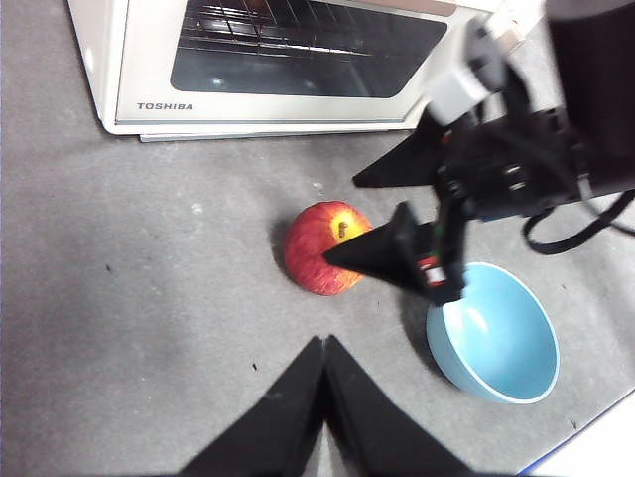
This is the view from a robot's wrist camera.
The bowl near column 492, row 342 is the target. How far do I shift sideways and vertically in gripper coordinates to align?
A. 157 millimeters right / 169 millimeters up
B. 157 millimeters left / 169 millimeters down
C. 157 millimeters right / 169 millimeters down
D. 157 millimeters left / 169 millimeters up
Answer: C. 157 millimeters right / 169 millimeters down
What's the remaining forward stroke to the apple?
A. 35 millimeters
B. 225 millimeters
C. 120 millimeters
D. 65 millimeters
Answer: B. 225 millimeters
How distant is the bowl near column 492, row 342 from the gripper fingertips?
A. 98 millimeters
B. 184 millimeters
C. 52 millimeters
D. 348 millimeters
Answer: D. 348 millimeters
